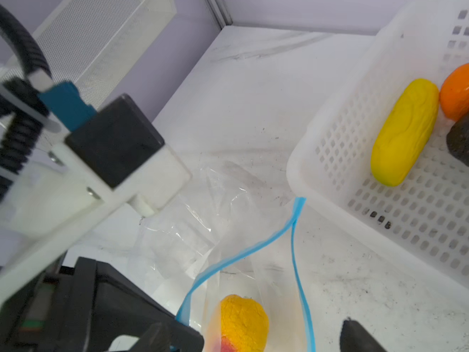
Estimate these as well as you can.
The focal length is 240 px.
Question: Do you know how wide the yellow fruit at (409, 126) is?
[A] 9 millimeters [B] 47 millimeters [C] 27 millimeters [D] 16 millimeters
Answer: [B]

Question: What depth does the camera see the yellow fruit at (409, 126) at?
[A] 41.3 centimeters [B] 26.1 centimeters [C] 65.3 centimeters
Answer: [B]

